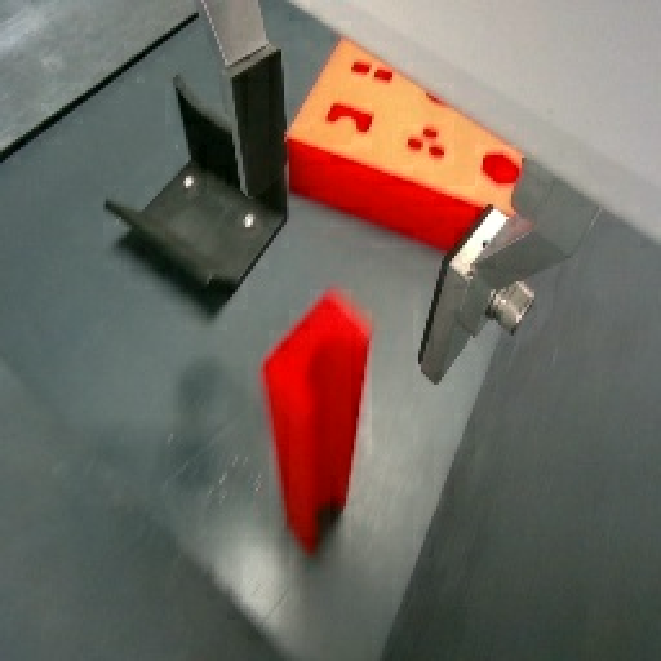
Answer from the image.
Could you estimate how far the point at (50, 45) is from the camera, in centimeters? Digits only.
45.2

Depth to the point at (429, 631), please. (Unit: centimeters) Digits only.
21.8

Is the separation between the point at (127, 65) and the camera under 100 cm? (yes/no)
yes

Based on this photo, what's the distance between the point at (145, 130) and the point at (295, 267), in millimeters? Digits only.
231

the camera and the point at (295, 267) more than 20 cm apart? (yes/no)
yes

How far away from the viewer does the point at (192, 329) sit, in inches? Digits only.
13.2

